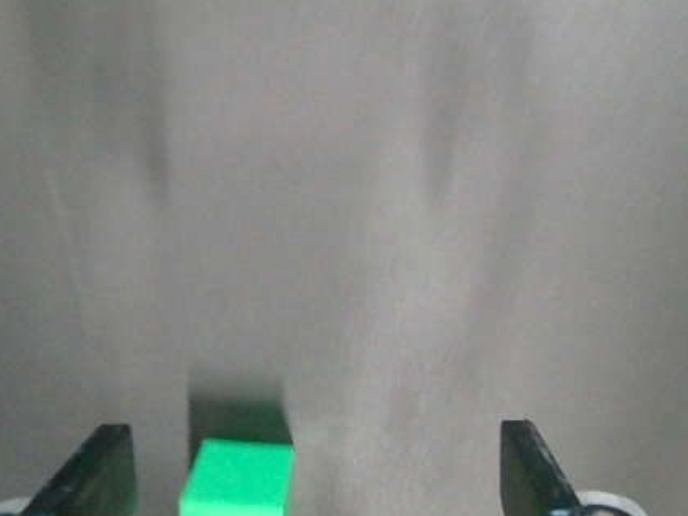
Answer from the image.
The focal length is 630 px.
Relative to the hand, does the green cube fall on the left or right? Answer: left
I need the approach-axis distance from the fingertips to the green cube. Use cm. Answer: 4.4
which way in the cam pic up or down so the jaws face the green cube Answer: down
